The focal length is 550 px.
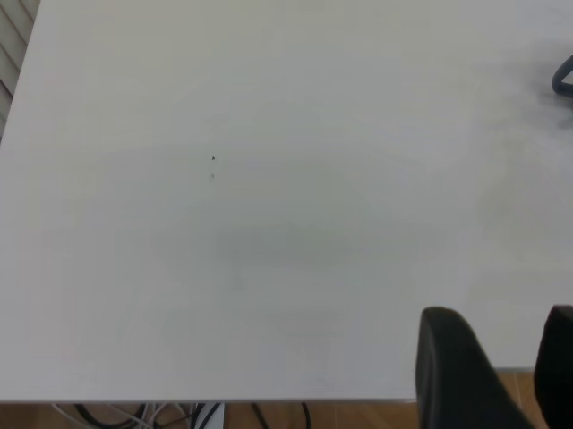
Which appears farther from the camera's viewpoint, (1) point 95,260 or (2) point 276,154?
(2) point 276,154

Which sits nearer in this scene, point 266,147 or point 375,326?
point 375,326

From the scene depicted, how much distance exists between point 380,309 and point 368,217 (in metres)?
0.090

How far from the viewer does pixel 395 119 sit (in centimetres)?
56.7

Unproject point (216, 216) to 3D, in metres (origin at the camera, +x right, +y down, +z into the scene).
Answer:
(-0.072, -0.004, 0.517)

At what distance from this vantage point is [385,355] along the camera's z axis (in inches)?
17.98

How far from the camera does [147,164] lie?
1.783 feet

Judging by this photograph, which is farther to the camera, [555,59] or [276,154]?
[555,59]

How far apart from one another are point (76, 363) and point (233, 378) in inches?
5.12

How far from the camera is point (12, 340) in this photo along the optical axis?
1.524 ft

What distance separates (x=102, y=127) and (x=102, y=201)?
88 mm

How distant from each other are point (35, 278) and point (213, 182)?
180 mm

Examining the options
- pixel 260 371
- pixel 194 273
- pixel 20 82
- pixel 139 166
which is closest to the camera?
pixel 260 371

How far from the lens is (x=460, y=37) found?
61.7 cm

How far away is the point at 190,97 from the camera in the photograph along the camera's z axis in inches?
22.88

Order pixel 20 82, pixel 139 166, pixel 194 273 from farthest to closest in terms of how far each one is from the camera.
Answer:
pixel 20 82
pixel 139 166
pixel 194 273

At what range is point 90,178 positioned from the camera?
53.7 centimetres

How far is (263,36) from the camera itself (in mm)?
619

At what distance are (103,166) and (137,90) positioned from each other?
98 mm

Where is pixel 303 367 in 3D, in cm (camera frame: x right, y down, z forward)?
(0.9, 12.1, 45.3)

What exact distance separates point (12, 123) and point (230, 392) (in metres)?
0.356

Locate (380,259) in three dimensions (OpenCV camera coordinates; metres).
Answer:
(0.080, 0.035, 0.495)

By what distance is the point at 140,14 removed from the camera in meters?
0.634
